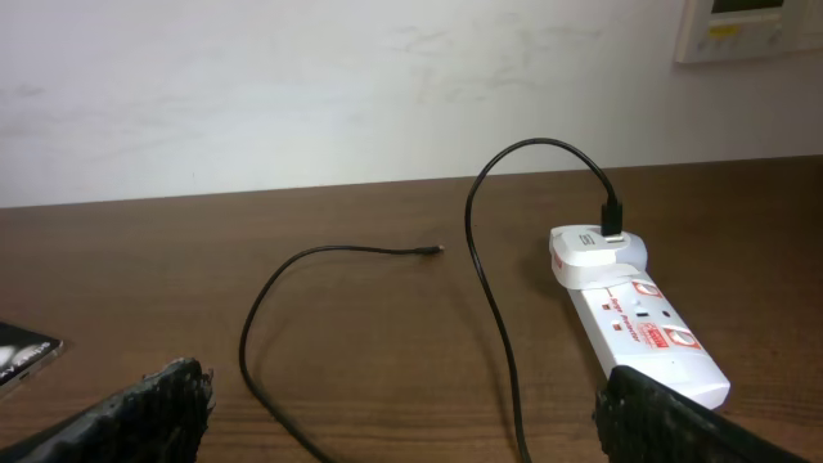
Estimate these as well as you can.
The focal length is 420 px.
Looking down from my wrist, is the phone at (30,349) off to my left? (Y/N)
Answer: Y
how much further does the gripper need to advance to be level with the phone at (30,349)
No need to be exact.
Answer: ~21 centimeters
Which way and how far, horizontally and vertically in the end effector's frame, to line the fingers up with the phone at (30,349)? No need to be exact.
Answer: left by 33 centimeters, then down by 17 centimeters
